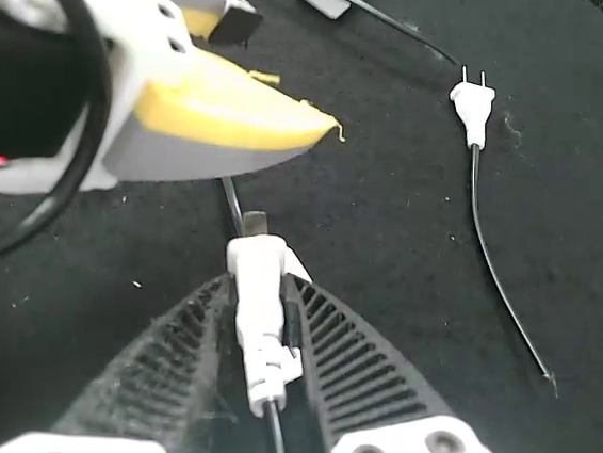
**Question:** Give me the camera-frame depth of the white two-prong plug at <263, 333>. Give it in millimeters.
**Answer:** around 115mm

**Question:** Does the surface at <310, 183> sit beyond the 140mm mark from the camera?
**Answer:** yes

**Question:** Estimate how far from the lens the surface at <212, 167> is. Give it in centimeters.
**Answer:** around 10.9cm

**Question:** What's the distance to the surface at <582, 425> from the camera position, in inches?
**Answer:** around 8.7in

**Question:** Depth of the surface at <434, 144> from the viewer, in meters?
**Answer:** around 0.276m

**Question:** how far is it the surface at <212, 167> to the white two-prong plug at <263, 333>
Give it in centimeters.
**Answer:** around 4.1cm

